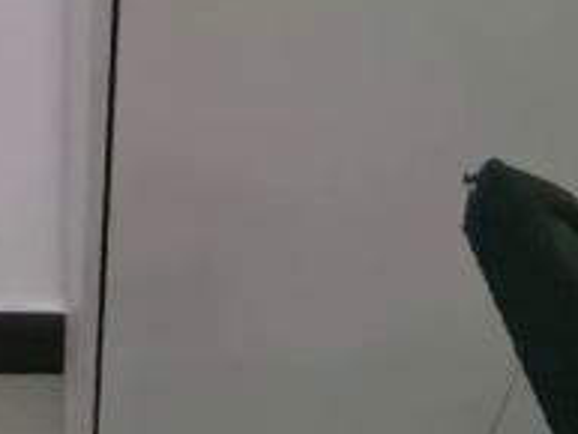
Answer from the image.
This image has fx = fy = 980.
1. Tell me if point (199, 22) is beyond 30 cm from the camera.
yes
